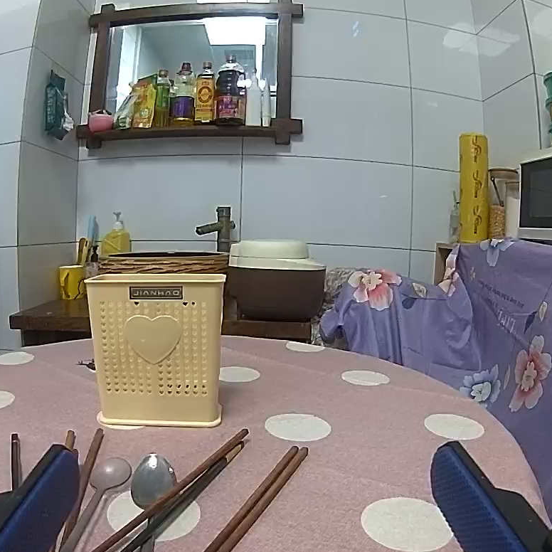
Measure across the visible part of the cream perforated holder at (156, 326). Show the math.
Actual size ≈ 12.9 cm
Edge pixels: (94, 350), (219, 350)
Apparent size = 219 − 94 = 125 px
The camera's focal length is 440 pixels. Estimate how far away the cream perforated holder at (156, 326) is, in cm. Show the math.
Distance from the camera = focal length × actual size / apparent size = 440 × 12.9 / 125 = 45.4 cm
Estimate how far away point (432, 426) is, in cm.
44.6
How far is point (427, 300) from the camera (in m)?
1.01
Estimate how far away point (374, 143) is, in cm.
137.0
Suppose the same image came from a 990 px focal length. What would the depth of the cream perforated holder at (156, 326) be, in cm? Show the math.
Distance from the camera = focal length × actual size / apparent size = 990 × 12.9 / 125 = 102.2 cm
